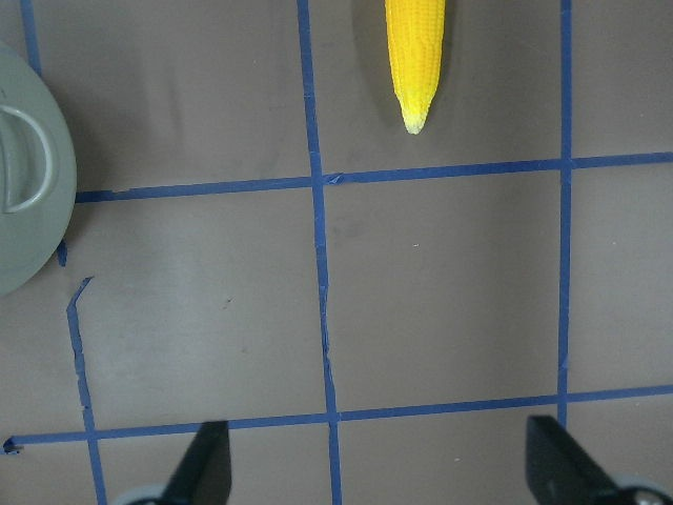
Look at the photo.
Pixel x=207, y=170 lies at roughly 45.0 cm from the camera.
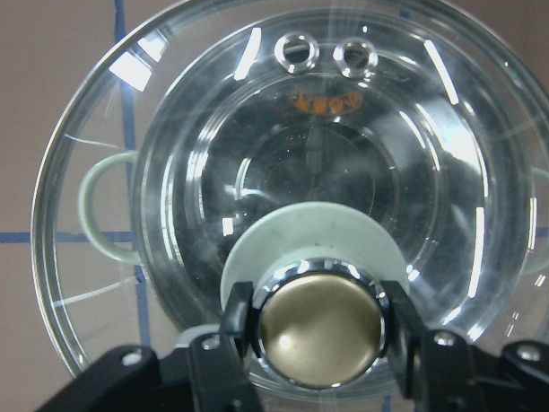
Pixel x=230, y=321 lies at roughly 12.5 cm from the camera.
